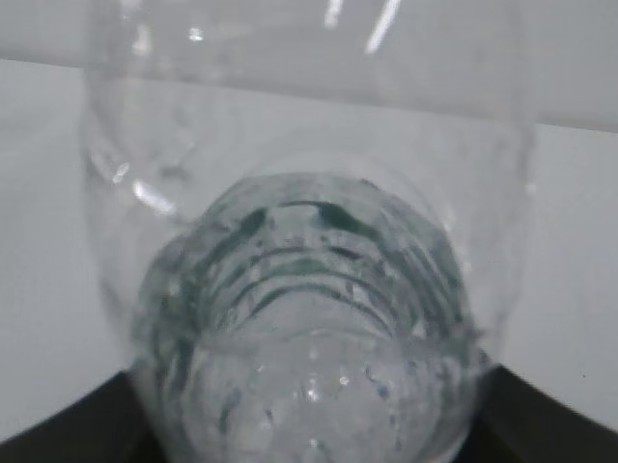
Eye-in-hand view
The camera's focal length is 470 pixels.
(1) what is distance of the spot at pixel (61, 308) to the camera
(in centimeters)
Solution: Approximately 22.3 cm
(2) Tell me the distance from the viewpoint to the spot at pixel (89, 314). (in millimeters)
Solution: Approximately 220 mm
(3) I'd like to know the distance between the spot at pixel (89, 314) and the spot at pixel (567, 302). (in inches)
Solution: Approximately 8.6 in
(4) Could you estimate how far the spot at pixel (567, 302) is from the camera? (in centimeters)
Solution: Approximately 21.9 cm
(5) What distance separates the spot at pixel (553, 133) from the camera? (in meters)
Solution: Approximately 0.347 m
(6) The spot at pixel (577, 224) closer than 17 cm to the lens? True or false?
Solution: False
